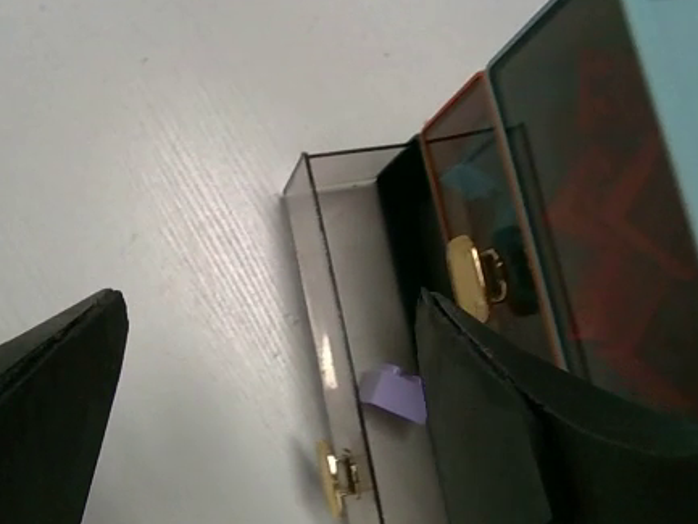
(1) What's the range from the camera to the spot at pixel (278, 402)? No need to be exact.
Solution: ~37cm
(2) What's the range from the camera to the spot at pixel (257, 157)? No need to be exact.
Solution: ~39cm
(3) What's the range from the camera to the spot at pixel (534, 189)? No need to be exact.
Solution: ~24cm
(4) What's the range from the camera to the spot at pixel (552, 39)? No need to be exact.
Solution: ~21cm
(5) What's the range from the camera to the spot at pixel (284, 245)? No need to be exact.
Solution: ~38cm
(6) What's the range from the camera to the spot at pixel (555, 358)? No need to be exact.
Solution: ~25cm
